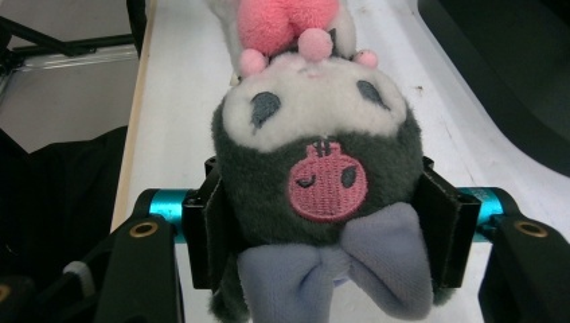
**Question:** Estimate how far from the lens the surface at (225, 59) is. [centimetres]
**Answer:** 30.2cm.

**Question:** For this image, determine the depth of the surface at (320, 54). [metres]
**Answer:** 0.067m.

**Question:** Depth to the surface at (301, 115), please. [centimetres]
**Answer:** 6.1cm.

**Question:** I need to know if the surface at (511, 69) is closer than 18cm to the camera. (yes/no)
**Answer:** No.

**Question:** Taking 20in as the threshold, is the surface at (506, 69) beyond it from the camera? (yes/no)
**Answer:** No.

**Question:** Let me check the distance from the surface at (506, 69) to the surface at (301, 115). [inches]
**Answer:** 12.0in.

